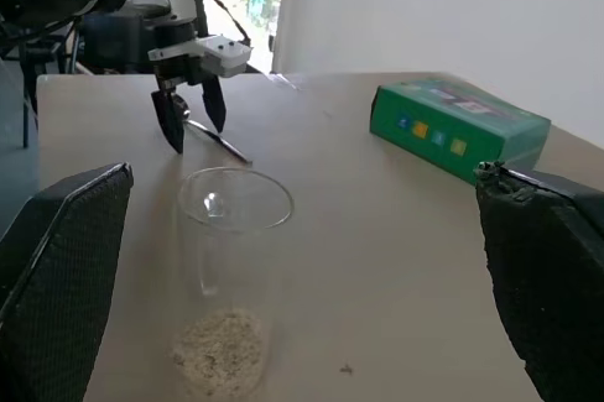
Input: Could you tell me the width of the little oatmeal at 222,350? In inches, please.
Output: 2.5 inches
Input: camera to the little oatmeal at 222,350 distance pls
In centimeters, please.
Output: 31.8 centimeters
